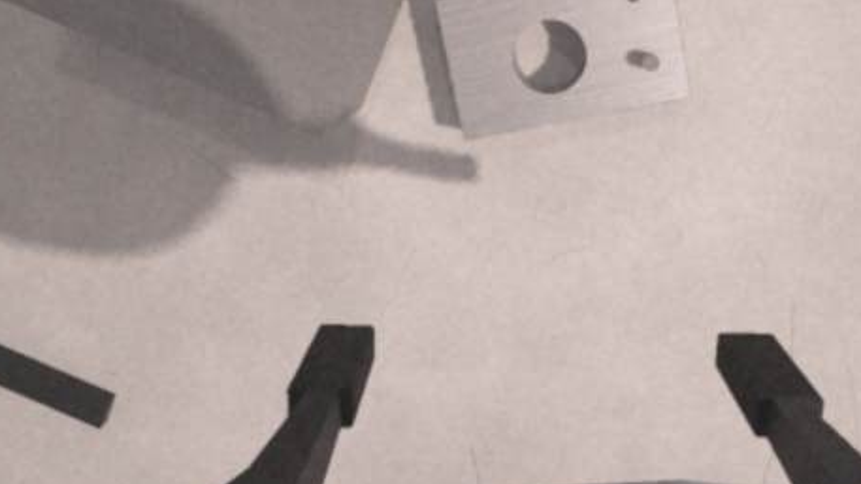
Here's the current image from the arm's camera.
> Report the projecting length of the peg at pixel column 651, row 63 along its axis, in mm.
6
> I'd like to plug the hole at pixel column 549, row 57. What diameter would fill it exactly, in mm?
20
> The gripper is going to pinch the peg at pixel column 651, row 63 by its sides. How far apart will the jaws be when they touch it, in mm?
4
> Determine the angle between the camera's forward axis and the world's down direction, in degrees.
20
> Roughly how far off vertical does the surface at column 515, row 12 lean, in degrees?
90
